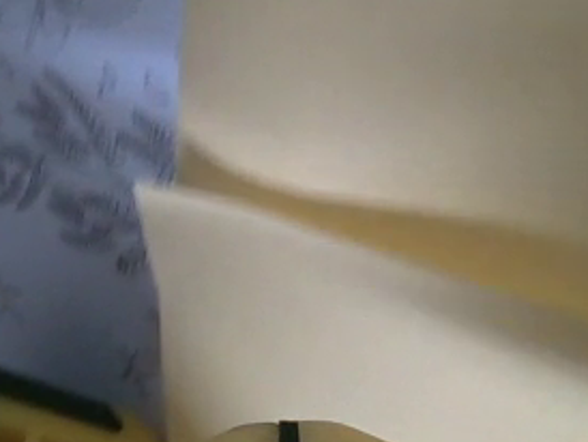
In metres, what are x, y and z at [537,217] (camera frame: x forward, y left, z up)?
(0.114, -0.033, 0.001)

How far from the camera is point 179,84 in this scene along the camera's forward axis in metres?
0.150

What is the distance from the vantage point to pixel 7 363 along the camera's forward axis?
0.206 m

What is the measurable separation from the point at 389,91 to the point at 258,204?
0.110 ft

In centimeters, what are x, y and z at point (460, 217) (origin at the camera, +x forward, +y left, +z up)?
(12.1, -2.4, 0.1)

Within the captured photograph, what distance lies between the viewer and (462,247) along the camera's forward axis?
0.400ft

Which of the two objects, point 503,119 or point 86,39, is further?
point 86,39

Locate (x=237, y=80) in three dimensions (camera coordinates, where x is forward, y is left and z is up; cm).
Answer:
(14.1, 1.0, 2.4)

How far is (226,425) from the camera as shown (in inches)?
6.38

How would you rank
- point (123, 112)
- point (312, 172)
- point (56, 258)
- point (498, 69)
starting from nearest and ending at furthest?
point (498, 69) < point (312, 172) < point (123, 112) < point (56, 258)

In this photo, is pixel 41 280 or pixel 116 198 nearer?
pixel 116 198

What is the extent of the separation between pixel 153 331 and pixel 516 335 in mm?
77

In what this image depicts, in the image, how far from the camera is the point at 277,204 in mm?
142

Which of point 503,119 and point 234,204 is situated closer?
point 503,119

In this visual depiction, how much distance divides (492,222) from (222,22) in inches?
2.24

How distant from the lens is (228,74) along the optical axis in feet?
0.466

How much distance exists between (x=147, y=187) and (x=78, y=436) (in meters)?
0.048

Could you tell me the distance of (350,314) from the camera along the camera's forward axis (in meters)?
0.137

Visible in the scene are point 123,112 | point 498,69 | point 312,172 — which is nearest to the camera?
point 498,69

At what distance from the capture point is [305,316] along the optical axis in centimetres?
14.3

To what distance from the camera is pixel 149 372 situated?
0.567 ft

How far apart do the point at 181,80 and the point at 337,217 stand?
0.039 meters
